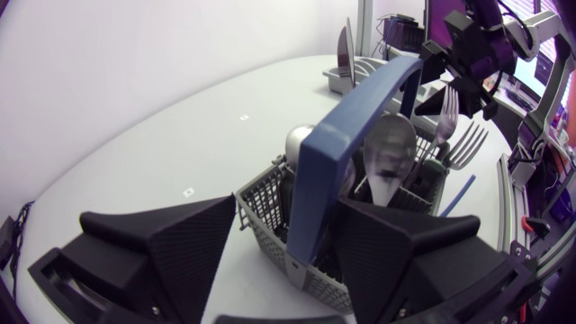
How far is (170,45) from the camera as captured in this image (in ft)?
1.656

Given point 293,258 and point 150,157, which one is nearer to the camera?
point 293,258

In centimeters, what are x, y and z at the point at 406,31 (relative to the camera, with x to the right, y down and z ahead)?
(83.5, -76.3, 99.2)

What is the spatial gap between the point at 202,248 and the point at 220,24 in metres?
0.719

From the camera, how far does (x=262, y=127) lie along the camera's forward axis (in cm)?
44.7

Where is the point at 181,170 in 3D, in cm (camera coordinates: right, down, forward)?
(-18.7, 4.5, 35.6)

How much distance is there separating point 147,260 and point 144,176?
1.283ft

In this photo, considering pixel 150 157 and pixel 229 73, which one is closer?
pixel 150 157

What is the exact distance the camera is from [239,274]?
21.2cm

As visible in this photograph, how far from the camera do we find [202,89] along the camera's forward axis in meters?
0.666

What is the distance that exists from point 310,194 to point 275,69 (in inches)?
28.88

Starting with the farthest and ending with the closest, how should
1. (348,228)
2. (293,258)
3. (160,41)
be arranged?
(160,41) → (293,258) → (348,228)

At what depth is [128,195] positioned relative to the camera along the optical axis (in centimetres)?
30.5

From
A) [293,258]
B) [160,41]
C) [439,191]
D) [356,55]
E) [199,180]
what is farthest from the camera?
[356,55]

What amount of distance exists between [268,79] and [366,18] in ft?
2.040

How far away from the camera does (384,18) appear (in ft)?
3.742

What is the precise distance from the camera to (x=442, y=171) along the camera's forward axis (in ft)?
0.541

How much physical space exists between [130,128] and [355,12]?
143.3 cm

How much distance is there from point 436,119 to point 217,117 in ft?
1.873

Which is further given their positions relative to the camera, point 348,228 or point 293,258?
point 293,258

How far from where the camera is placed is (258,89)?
604 millimetres

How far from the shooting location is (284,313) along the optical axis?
17.1cm

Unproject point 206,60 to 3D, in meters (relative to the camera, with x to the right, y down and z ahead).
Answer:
(-0.250, -0.295, 0.623)
